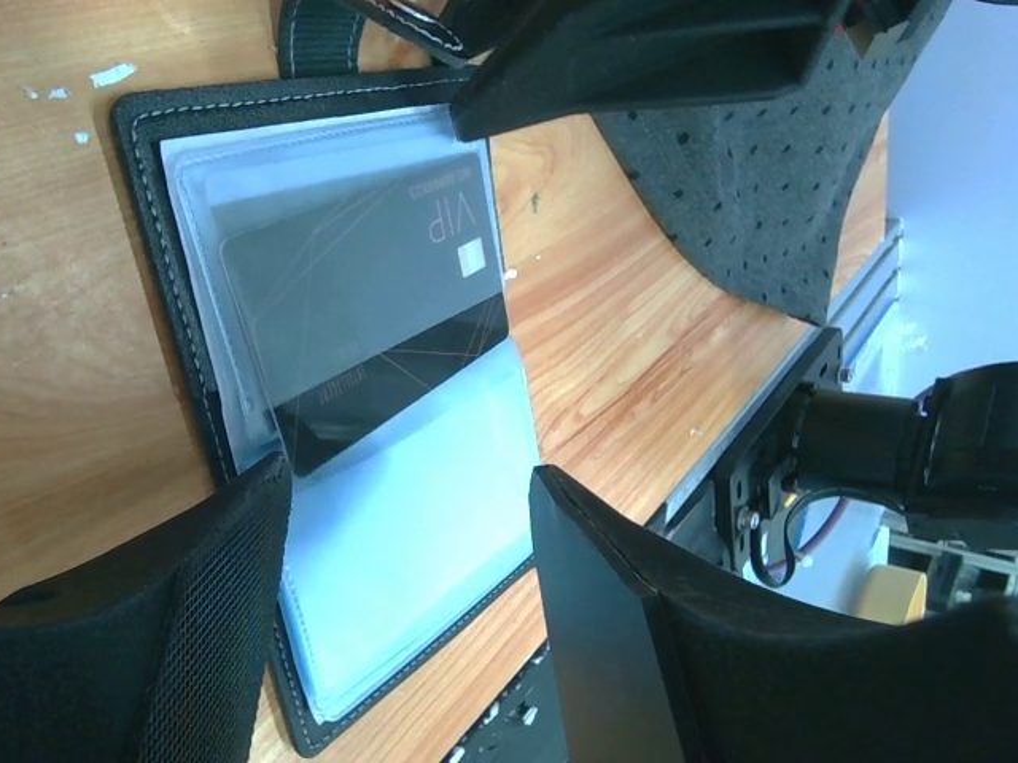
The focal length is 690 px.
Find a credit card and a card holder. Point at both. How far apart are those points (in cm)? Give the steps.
Credit card: pixel (365, 278), depth ~ 16.4 cm
Card holder: pixel (258, 159), depth ~ 14.2 cm
Difference across the image ~ 3.0 cm
Depth difference = 16.4 - 14.2 = 2.2 cm
Total distance = sqrt(difference across the image**2 + depth difference**2) = sqrt(3.0**2 + 2.2**2) = 3.7 cm
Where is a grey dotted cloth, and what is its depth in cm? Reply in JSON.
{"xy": [745, 167], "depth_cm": 30.7}
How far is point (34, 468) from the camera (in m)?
0.123
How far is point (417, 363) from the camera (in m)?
0.180
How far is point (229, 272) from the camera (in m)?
0.141
